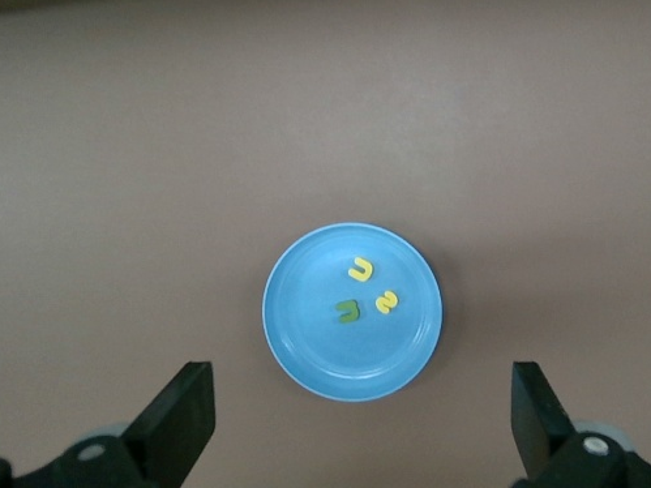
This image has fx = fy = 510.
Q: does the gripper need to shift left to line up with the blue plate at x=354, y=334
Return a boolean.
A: true
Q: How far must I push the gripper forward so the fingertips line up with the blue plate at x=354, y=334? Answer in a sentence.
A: For the fingertips to be even with the blue plate at x=354, y=334, the arm must advance 39.4 cm.
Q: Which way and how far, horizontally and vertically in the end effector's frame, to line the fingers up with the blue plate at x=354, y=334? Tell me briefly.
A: Move 3.8 cm to the left and 14.7 cm down.
